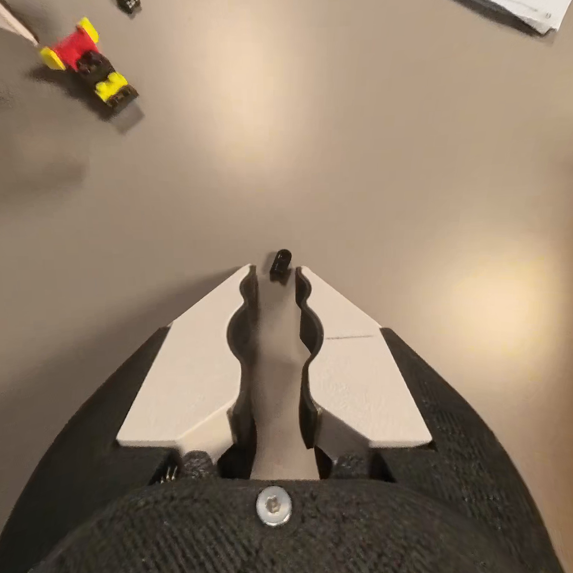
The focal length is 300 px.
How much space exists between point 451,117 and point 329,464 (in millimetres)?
196

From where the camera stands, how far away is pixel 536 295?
162 mm

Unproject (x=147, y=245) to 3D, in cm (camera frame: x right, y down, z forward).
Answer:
(-7.3, -2.1, 15.5)

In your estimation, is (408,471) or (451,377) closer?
(408,471)

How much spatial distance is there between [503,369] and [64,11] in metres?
0.310

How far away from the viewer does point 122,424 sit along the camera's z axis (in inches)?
2.56

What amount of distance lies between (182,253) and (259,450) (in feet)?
0.345

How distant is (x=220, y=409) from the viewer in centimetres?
6.9

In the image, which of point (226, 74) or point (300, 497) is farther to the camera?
point (226, 74)

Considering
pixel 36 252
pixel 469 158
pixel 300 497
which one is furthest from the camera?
pixel 469 158

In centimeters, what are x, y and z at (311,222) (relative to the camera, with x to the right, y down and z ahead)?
(1.3, -3.4, 16.2)

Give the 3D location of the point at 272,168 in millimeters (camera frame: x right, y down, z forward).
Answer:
(-8, -64, 166)

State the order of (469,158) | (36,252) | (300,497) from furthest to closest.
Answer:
(469,158)
(36,252)
(300,497)

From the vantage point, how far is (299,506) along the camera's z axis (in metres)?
0.049

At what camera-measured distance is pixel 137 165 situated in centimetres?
16.2

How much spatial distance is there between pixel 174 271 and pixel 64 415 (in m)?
0.086

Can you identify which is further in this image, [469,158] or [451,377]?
[469,158]

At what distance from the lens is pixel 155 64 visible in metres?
0.172

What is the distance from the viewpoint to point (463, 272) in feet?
0.532

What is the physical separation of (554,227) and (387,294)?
0.326 ft

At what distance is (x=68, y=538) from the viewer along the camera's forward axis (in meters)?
0.044

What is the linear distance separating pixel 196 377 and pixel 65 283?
0.118 metres

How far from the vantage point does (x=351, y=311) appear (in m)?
0.104
